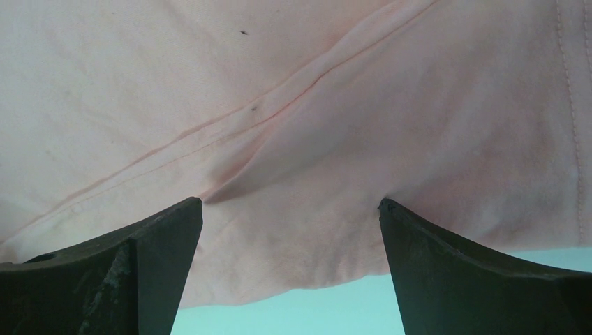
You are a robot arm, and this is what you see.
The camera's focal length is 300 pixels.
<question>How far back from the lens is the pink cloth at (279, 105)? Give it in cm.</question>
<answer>Close to 14.2 centimeters.</answer>
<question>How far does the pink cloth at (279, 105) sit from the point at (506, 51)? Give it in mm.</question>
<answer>About 93 millimeters.</answer>
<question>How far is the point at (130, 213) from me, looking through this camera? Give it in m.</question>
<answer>Estimated at 0.195 meters.</answer>
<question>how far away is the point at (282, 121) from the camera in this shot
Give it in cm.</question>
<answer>It's roughly 14.5 centimeters from the lens.</answer>
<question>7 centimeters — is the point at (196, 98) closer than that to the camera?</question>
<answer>no</answer>
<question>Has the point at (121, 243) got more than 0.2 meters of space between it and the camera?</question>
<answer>no</answer>
